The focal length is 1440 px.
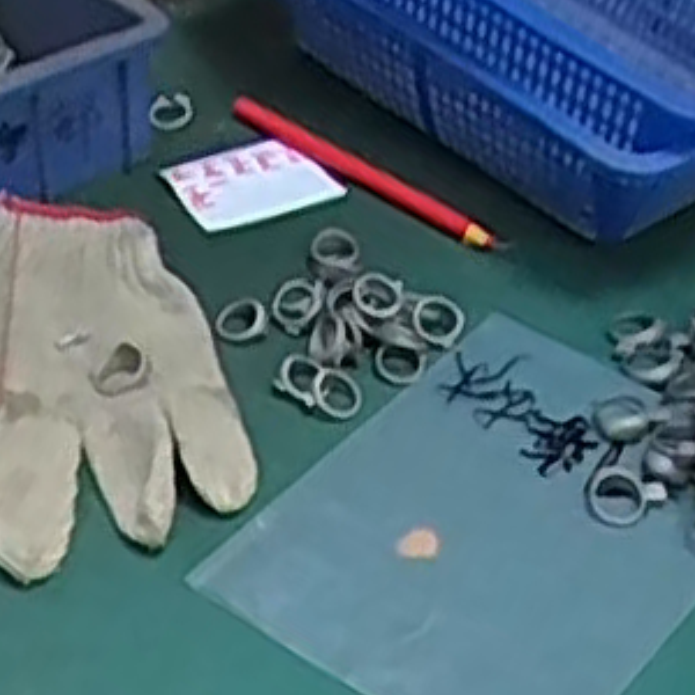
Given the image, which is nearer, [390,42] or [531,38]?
[531,38]

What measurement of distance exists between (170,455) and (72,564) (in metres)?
0.05

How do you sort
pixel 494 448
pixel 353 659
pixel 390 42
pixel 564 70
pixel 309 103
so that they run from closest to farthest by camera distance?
pixel 353 659 → pixel 494 448 → pixel 564 70 → pixel 390 42 → pixel 309 103

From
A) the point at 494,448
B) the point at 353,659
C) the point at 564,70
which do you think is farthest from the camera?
the point at 564,70

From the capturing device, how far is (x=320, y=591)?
1.665 ft

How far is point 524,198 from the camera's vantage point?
2.317ft

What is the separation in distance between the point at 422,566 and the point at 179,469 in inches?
3.79

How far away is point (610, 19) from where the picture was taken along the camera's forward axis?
816 mm

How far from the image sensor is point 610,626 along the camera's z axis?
0.50 metres

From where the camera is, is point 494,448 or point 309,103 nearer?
point 494,448

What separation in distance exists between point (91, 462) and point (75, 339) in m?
0.07

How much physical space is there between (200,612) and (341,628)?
4.9 centimetres

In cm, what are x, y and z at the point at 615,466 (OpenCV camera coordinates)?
(10.5, 4.6, 55.8)

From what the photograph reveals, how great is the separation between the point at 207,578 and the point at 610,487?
0.521ft

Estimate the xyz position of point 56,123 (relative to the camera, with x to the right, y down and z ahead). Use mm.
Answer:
(-129, -99, 667)

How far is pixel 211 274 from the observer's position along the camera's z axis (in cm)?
64.1

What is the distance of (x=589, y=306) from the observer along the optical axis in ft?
2.10

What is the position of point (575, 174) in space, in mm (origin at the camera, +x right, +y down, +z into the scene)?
(104, -78, 662)

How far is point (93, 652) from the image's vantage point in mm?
479

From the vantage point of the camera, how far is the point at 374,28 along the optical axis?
2.403 feet

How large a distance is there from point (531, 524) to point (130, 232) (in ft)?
0.75

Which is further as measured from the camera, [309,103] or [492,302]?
[309,103]

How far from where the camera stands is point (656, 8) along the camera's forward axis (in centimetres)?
81.7
